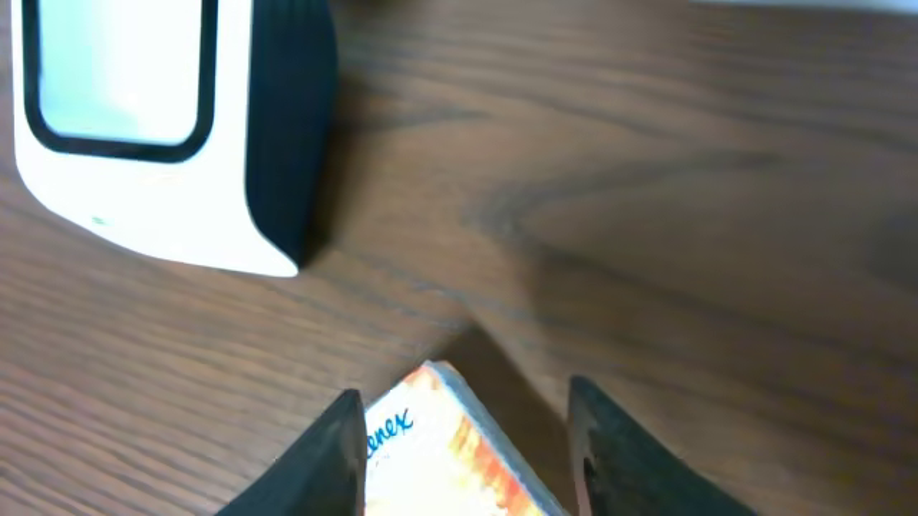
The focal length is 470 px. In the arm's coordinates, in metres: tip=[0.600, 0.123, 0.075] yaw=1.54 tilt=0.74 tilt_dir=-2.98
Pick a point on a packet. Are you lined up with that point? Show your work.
Packet: at (446, 459)
Where the gripper would land if lowered straight down: (483, 416)
Gap right in the picture ≈ -0.010 m
Gap up in the picture ≈ -0.011 m
Picture right, in the arm's axes = (cos(yaw), sin(yaw)) = (cos(1.54), sin(1.54)) = (0.031, 1.000)
Picture up, in the arm's axes = (-sin(yaw), cos(yaw)) = (-1.000, 0.031)
Move = gap right × picture right + gap up × picture up = -0.010 × (0.031, 1.000) + (-0.011) × (-1.000, 0.031) = (0.011, -0.010) m
Target = tip + move = (0.600, 0.123) + (0.011, -0.010) = (0.611, 0.113) m
Length of the move = √(0.011² + (-0.010)²) = 0.015 m
Lined up (within 0.02 m)? 0.015 < 0.02, so yes
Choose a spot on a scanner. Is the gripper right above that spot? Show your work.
Scanner: at (158, 129)
Where the gripper would land if lowered straight down: (483, 416)
Gap right in the picture ≈ -0.091 m
Gap up in the picture ≈ 0.081 m
Picture right, in the arm's axes = (cos(yaw), sin(yaw)) = (cos(1.54), sin(1.54)) = (0.031, 1.000)
Picture up, in the arm's axes = (-sin(yaw), cos(yaw)) = (-1.000, 0.031)
Move = gap right × picture right + gap up × picture up = -0.091 × (0.031, 1.000) + 0.081 × (-1.000, 0.031) = (-0.084, -0.088) m
Target = tip + move = (0.600, 0.123) + (-0.084, -0.088) = (0.516, 0.035) m
Length of the move = √((-0.084)² + (-0.088)²) = 0.122 m
Lined up (within 0.02 m)? 0.122 ≥ 0.02, so no
